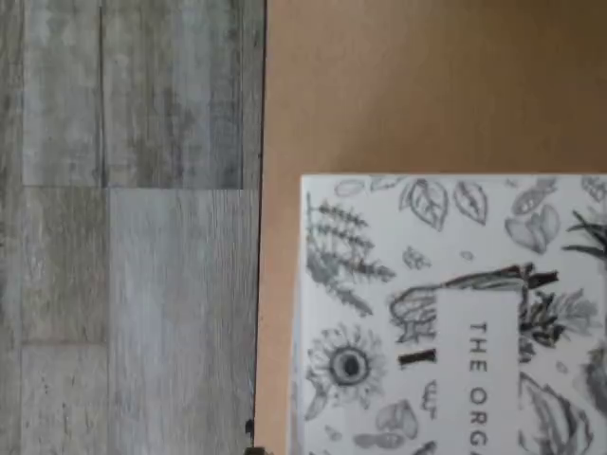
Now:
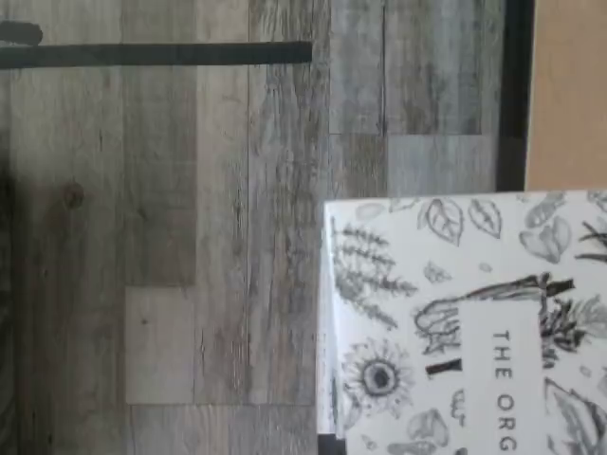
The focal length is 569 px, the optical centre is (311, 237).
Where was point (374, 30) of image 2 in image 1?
[86, 40]
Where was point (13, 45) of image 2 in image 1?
out of view
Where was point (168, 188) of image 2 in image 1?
out of view
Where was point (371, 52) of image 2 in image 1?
[82, 71]
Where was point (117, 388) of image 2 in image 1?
out of view
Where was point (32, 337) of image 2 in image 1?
out of view
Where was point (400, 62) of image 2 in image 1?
[126, 85]
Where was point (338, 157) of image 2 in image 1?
[36, 220]
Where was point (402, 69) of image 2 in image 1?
[129, 95]
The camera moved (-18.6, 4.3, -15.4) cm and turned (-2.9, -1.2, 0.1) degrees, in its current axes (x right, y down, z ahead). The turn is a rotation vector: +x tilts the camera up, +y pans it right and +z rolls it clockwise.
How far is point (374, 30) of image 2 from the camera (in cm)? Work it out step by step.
Match in image 1: (86, 40)
Lens distortion: small
Without the rotation = (86, 40) rotated by (2.9, 1.2, -0.1) degrees = (95, 9)
Parallax in x = 95 - 374 = -279 px
Pixels from centre = 95 - 311 = -216 px
Depth = (focal length × move right - pixels from centre × move ahead) / parallax = (569 × (-18.6) - (-216) × (-15.4)) / (-279) = (-10583.4 - 3326.4) / (-279) = -13909.8 / (-279) = 49.9 cm
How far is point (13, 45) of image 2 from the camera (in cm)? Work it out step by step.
Match in image 1: out of view, so can't triangulate
Depth ≈ 50.8 cm
